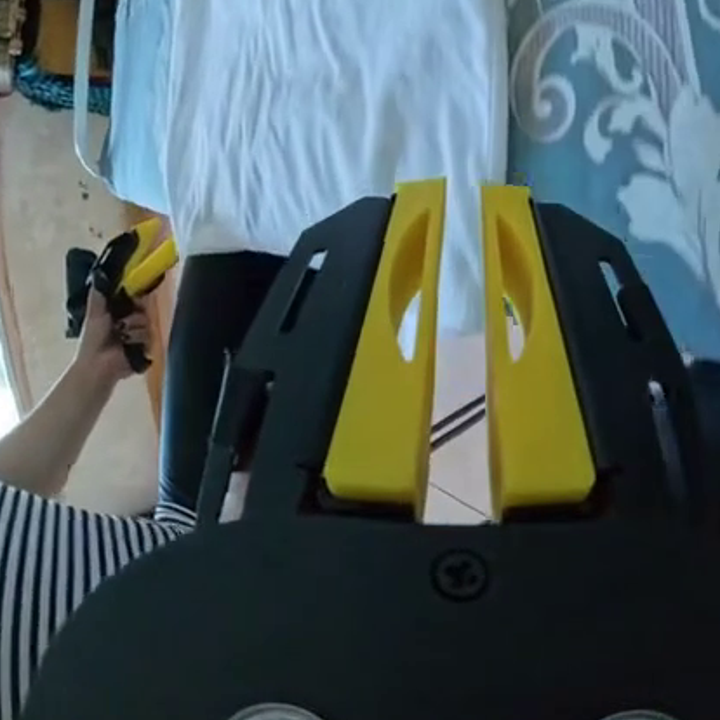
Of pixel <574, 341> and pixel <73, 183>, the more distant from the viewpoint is pixel <73, 183>.
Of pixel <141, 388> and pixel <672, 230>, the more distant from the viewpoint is pixel <141, 388>.
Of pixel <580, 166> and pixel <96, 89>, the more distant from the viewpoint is pixel <96, 89>.
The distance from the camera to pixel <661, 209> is 17.8 cm.
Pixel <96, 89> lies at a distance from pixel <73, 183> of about 104.0 cm.
